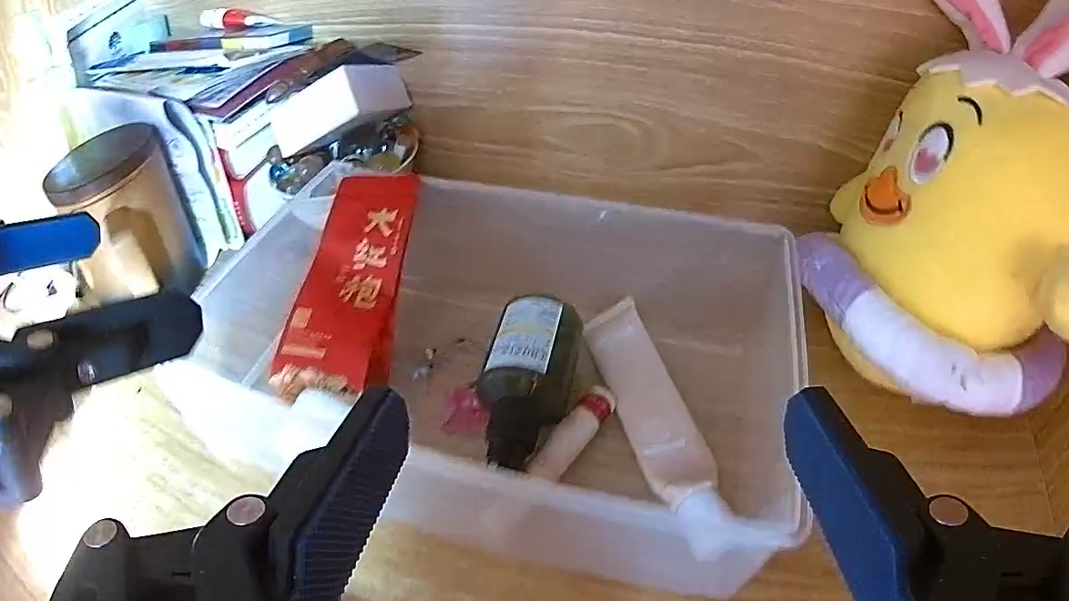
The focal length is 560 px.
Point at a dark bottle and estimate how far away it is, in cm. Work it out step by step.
Location: (524, 379)
Opposite edges: (481, 372), (569, 391)
Apparent size = sqrt((569 - 481)^2 + (391 - 372)^2) = 90 px
Physical size: about 3.9 cm
Depth = focal length * physical size / apparent size = 560 * 3.9 / 90 = 24.3 cm
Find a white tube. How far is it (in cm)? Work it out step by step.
Location: (672, 453)
Opposite edges: (633, 447), (691, 417)
Apparent size = sqrt((691 - 633)^2 + (447 - 417)^2) = 65 px
Physical size: about 2.9 cm
Depth = focal length * physical size / apparent size = 560 * 2.9 / 65 = 25.0 cm
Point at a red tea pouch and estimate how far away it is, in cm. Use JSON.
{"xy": [342, 318], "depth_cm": 25.4}
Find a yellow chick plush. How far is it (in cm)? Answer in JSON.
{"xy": [955, 289], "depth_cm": 20.0}
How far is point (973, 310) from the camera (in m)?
0.196
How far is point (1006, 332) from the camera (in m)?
0.194
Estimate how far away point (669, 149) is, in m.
0.367
